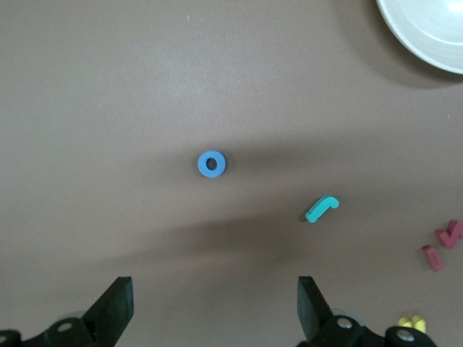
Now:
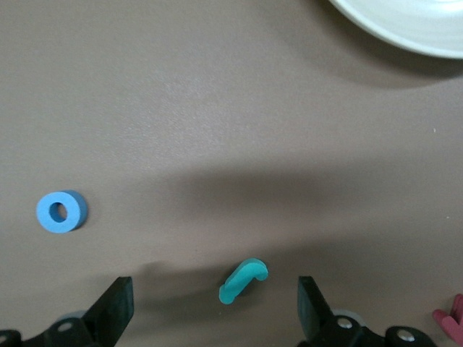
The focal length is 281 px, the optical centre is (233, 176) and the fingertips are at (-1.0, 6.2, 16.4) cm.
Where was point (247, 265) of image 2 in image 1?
[325, 199]
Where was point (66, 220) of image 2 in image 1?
[216, 168]
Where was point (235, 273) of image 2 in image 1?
[317, 204]
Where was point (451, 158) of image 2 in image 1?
[457, 135]
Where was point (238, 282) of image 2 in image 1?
[319, 209]
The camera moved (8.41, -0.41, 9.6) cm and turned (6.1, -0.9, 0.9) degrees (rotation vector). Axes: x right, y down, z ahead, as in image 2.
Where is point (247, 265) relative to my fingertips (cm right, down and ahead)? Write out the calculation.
In image 1: (325, 199)
Lens distortion: small
With the camera's turn undone = (325, 199) rotated by (-6.1, 0.9, -0.9) degrees = (332, 228)
Parallax in x = 332 - 247 = 85 px
Pixels from centre = 332 - 233 = 99 px
Depth = (focal length · move right - pixels from centre · move ahead) / parallax = (281 · 8.41 - 99 · 9.6) / 85 = (2363.21 - 950.4) / 85 = 1412.81 / 85 = 16.6 cm
Right of the camera = (x - centre x) · depth / focal length = (247 - 233) · 16.6 / 281 = 0.8 cm
Down from the camera = (y - centre y) · depth / focal length = (265 - 176) · 16.6 / 281 = 5.3 cm
From the fingertips = (right, down, depth) - fingertips = (0.8, 5.3, 16.6) - (-1.0, 6.2, 16.4) = (1.8, -0.9, 0.2) cm
Would the fingertips close on that exact spot? yes
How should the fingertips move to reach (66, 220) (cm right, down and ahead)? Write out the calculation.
In image 1: (216, 168)
Lens distortion: small
With the camera's turn undone = (216, 168) rotated by (-6.1, 0.9, -0.9) degrees = (221, 198)
Parallax in x = 221 - 66 = 155 px
Pixels from centre = 221 - 233 = -12 px
Depth = (focal length · move right - pixels from centre · move ahead) / parallax = (281 · 8.41 - (-12) · 9.6) / 155 = (2363.21 - (-115.2)) / 155 = 2478.41 / 155 = 16.0 cm
Right of the camera = (x - centre x) · depth / focal length = (66 - 233) · 16.0 / 281 = -9.5 cm
Down from the camera = (y - centre y) · depth / focal length = (220 - 176) · 16.0 / 281 = 2.5 cm
From the fingertips = (right, down, depth) - fingertips = (-9.5, 2.5, 16.0) - (-1.0, 6.2, 16.4) = (-8.5, -3.7, -0.4) cm
Would the fingertips close on that exact spot? no
